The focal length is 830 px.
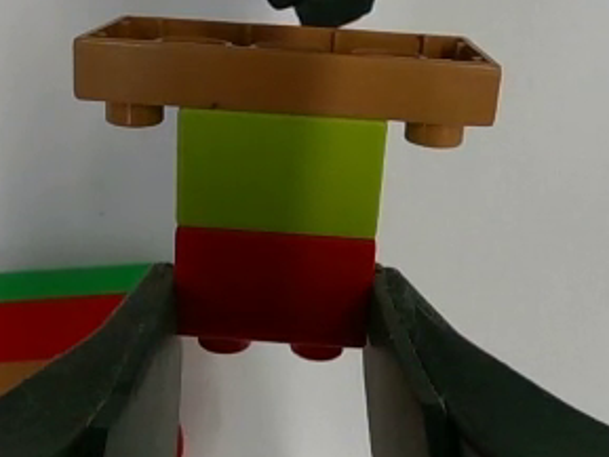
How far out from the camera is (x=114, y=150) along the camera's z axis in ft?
1.022

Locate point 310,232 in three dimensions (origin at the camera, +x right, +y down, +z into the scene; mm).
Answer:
(1, 0, 134)

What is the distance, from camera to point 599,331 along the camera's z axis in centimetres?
32.7

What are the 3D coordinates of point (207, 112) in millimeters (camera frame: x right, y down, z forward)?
(-15, -18, 127)

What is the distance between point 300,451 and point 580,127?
175 millimetres

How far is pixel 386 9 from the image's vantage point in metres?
0.343

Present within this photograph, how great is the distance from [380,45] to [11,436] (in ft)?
0.271

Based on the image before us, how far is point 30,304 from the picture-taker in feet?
0.874

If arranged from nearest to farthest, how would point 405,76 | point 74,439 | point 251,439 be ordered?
point 74,439 < point 405,76 < point 251,439

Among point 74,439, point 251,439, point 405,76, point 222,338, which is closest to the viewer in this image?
point 74,439

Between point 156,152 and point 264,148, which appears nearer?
point 264,148

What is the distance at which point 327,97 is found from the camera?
122 millimetres

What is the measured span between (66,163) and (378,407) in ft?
0.695

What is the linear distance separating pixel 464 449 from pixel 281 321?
67 millimetres

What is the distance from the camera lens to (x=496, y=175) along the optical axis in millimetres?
335

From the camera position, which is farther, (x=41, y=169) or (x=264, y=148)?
(x=41, y=169)

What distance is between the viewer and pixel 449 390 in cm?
9.3

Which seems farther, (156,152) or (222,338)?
(156,152)

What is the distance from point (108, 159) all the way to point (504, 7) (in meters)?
0.179

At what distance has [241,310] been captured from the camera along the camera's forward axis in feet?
0.455

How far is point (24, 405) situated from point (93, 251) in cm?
22.0

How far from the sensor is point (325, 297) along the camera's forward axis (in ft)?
0.452

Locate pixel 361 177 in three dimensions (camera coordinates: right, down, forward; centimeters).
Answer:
(0.9, -0.8, 13.0)
